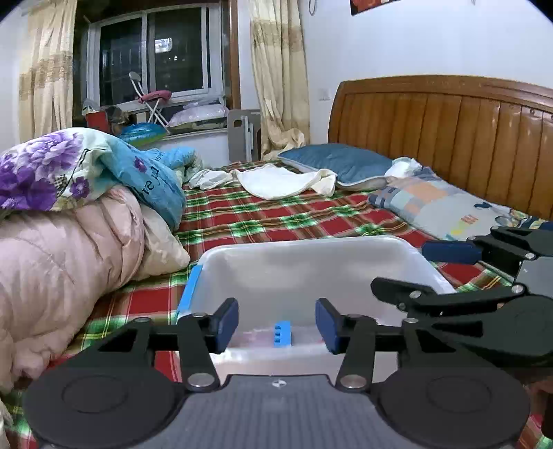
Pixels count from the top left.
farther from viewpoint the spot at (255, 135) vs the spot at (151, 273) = spot at (255, 135)
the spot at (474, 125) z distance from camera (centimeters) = 67
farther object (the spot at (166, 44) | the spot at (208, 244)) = spot at (166, 44)
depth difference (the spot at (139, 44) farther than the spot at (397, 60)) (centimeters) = 68
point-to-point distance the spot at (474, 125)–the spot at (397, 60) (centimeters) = 59
